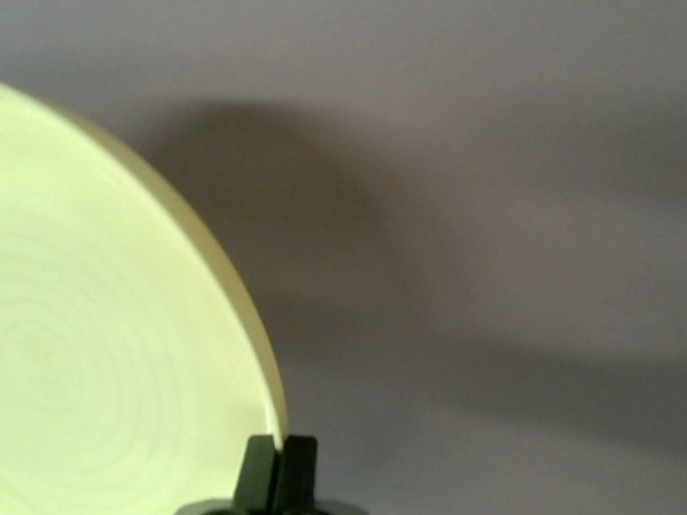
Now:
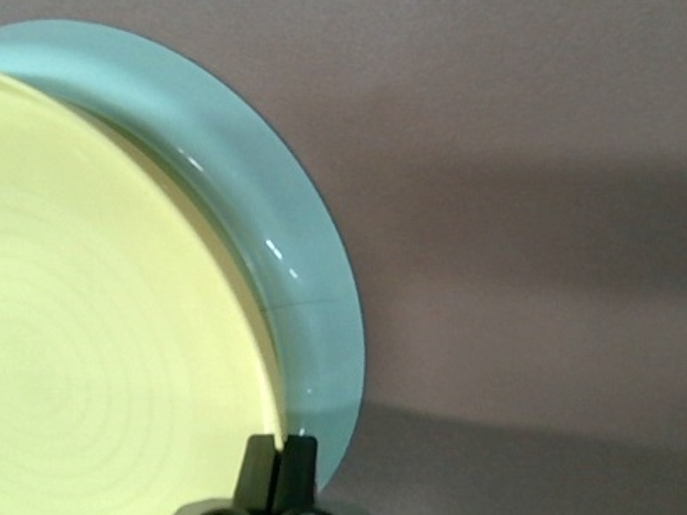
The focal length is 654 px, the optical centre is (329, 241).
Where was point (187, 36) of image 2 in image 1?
hidden
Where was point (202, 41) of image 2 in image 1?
hidden
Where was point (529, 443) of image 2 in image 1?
hidden
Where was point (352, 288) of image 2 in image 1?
hidden
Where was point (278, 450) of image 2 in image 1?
on the gripper
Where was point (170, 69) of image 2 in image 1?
hidden
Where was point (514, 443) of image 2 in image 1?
hidden
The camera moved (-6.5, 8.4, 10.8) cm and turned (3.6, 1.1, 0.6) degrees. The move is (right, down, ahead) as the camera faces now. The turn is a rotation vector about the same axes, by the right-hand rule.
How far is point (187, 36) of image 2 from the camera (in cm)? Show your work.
In image 1: hidden, so can't triangulate
Depth by eye ≈ 16.7 cm
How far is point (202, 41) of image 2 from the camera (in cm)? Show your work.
In image 1: hidden, so can't triangulate
Depth by eye ≈ 16.7 cm
